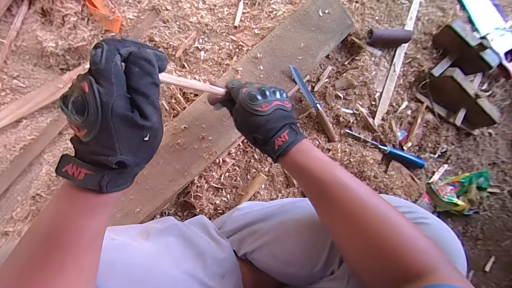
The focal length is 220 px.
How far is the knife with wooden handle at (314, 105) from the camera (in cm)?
50.3
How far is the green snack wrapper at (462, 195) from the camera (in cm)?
56.5
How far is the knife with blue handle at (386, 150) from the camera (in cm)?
54.9
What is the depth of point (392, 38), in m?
0.51
